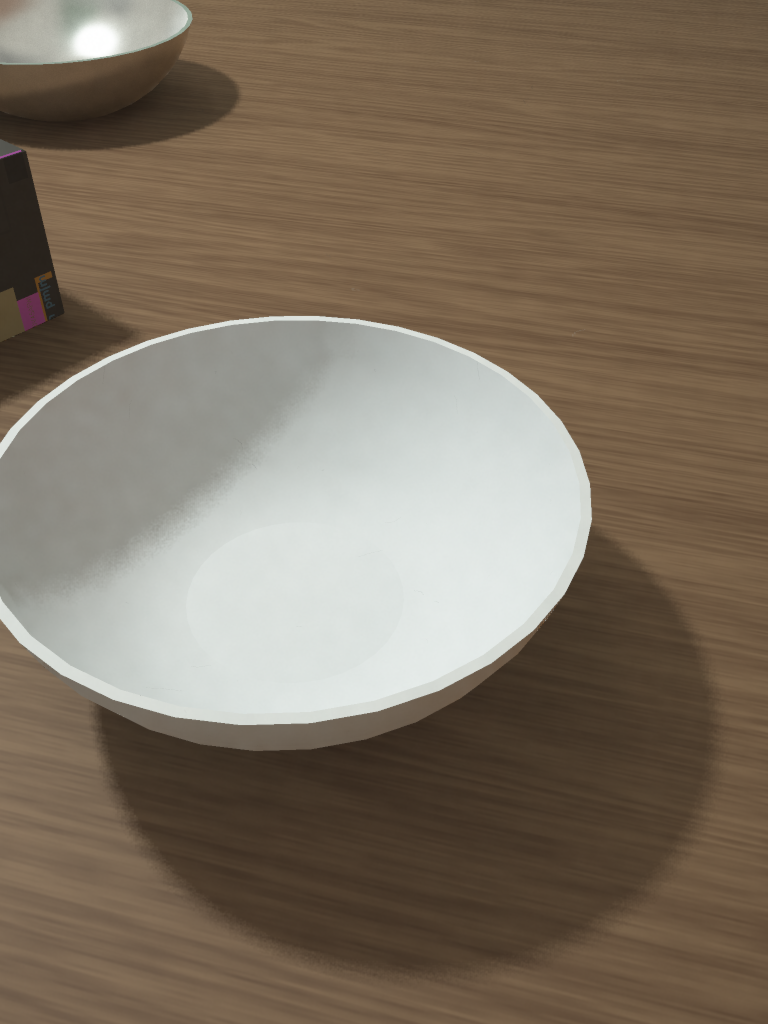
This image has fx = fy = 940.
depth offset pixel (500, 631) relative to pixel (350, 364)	-71 mm
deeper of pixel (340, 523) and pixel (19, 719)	Pixel (340, 523)
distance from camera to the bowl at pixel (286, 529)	330 mm
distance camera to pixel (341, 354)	338 mm
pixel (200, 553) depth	320 mm
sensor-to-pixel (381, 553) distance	322 mm
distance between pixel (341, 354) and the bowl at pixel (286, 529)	66 mm
